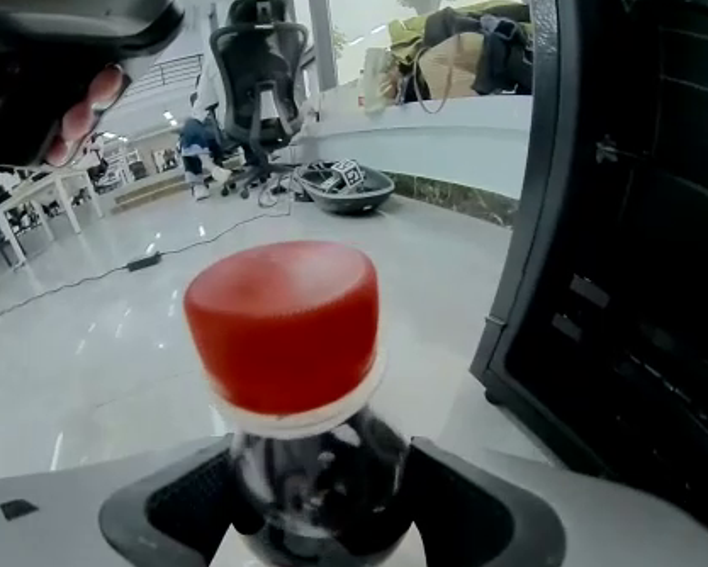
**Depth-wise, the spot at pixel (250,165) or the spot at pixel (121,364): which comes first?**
The spot at pixel (121,364), by the look of it.

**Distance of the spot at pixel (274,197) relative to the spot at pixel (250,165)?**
Around 60.0cm.

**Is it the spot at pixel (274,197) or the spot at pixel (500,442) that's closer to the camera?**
The spot at pixel (500,442), I think.

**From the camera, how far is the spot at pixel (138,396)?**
It's about 28.3cm away.

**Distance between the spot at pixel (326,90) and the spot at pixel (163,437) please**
The distance is about 207.8cm.

